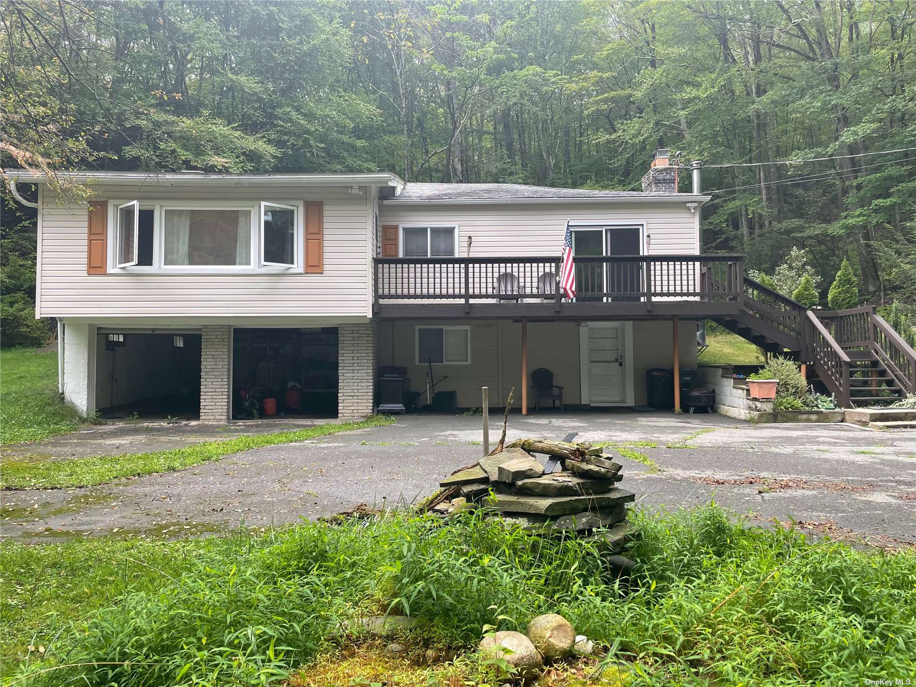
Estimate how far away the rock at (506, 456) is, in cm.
390.0
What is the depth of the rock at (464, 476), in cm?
399.4
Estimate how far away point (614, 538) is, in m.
3.441
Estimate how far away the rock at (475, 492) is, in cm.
384.2
